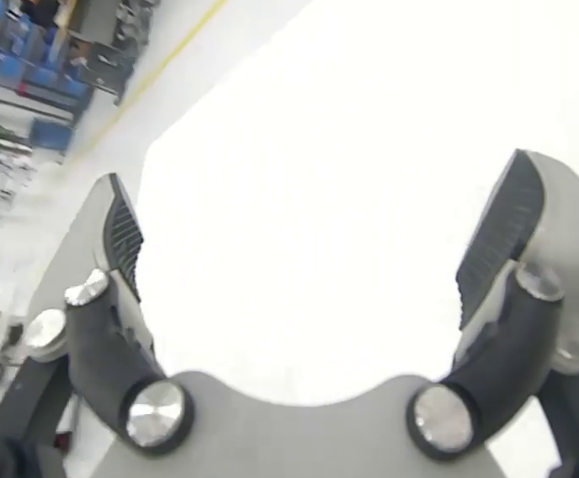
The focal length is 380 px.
Checking: how far is the surface at (555,124) from my camera right now?
25.4 cm
Is it more than 30 cm from the camera to the surface at (331,180)? (Y/N)
Y
Estimate how far from the lens the surface at (309,241) is.
44.2 cm
